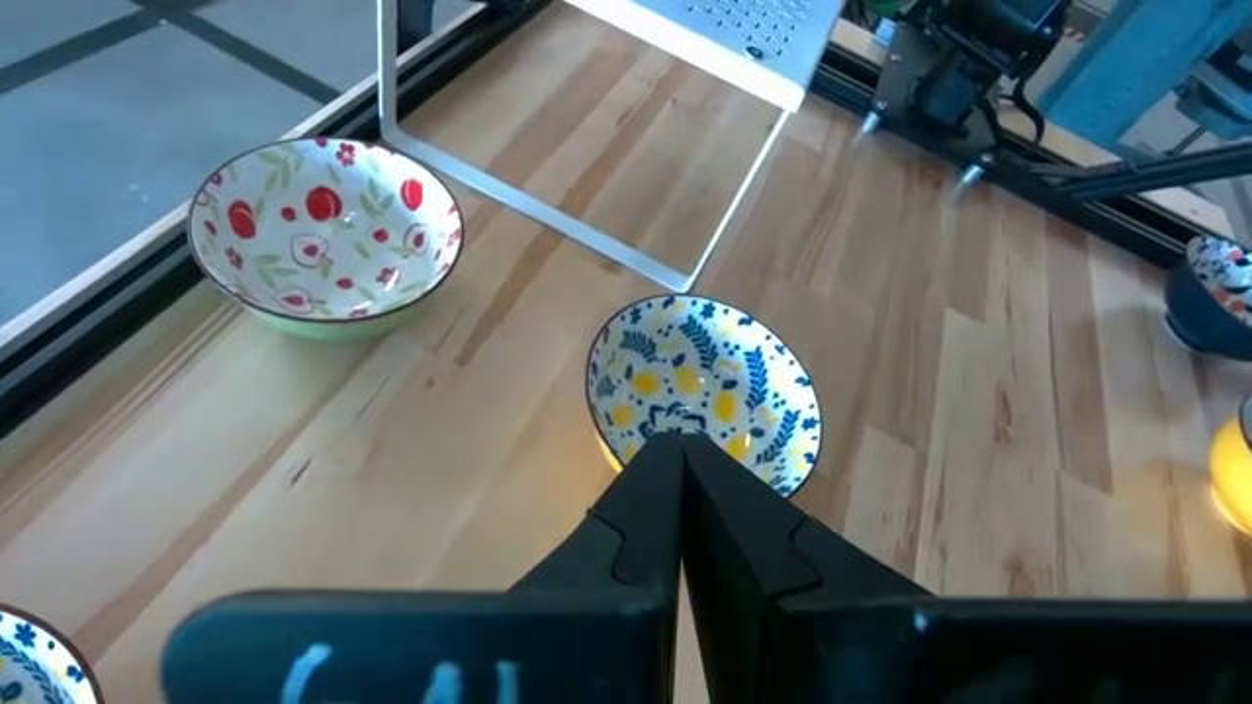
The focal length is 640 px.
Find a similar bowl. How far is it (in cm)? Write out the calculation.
Location: (693, 372)
Edge pixels: (588, 370), (818, 409)
Apparent size = sqrt((818 - 588)^2 + (409 - 370)^2) = 233 px
Real size ≈ 11.7 cm
Distance = focal length * real size / apparent size = 640 * 11.7 / 233 = 32.1 cm
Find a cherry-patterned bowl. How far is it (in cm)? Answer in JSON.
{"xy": [323, 221], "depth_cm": 34.4}
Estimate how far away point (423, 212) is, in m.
0.343
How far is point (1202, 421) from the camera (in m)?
0.486
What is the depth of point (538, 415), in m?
0.335
